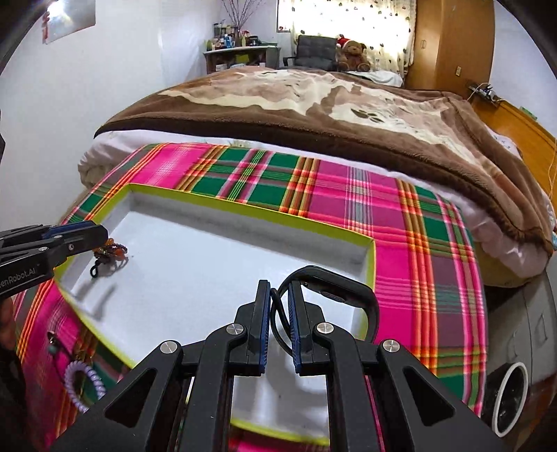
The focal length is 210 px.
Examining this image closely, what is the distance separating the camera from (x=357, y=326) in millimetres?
138

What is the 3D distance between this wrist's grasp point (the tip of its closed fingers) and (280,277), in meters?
0.045

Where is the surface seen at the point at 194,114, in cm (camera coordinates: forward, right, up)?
(45.8, -21.2, 30.6)

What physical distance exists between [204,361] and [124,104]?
5.883ft

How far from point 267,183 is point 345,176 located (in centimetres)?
10.3

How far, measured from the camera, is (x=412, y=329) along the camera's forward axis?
0.139m

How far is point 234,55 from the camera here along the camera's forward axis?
1.750m

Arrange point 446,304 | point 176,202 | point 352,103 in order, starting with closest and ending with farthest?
point 446,304, point 176,202, point 352,103

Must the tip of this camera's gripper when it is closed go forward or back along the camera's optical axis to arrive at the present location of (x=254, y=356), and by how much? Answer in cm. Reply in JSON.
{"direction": "back", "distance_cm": 6.4}

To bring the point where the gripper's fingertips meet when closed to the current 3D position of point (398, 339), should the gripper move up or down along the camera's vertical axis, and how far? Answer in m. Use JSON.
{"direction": "down", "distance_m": 0.048}

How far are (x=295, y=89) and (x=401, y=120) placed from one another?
47.6 cm

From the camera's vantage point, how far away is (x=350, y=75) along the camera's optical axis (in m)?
1.240

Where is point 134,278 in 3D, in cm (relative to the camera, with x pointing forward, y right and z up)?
(16.7, -13.5, -4.2)

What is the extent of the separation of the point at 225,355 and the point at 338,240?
13.4cm

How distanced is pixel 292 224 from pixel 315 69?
2015 mm

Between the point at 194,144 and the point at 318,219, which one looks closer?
the point at 318,219

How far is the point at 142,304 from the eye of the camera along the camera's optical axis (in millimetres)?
151

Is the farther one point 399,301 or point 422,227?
point 422,227

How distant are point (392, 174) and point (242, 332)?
1.288ft

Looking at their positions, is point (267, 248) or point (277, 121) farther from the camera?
point (277, 121)

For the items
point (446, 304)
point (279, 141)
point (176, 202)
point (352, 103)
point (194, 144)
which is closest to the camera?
point (446, 304)

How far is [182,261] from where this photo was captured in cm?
18.1

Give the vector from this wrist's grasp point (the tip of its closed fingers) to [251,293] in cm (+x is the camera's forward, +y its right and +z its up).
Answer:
(3.5, -2.1, -1.1)

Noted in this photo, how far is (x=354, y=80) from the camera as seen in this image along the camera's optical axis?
119.1 centimetres

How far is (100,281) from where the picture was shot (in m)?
0.161

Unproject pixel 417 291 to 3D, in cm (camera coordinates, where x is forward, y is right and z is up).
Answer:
(16.0, 12.9, -5.3)

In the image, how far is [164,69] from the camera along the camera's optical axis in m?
1.266
